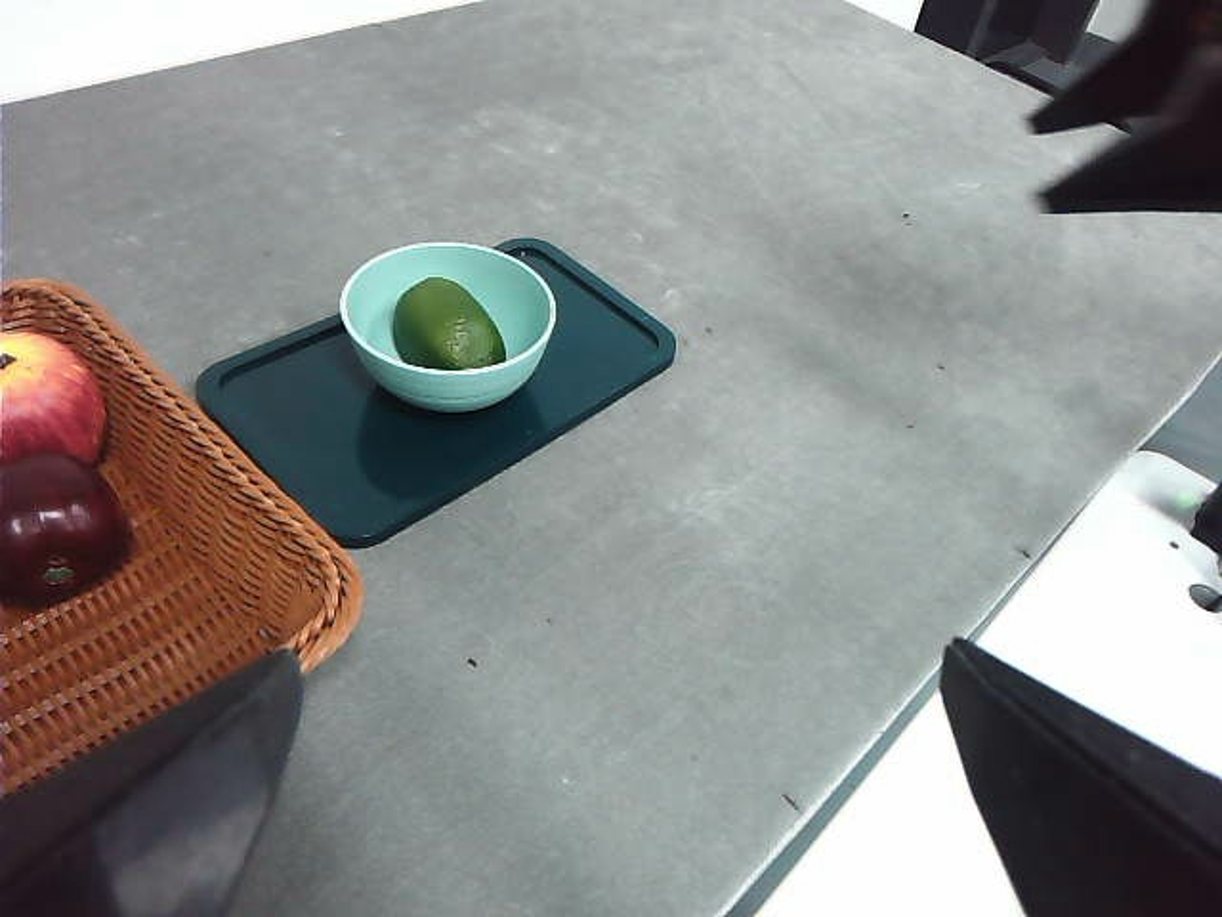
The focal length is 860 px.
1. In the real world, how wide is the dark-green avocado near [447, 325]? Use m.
about 0.059 metres
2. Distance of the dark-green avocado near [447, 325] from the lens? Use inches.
about 19.9 inches
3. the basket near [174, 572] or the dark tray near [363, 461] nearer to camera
the basket
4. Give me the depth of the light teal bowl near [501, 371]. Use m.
about 0.489 metres
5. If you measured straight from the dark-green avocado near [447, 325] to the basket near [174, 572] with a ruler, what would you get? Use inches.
about 7.6 inches
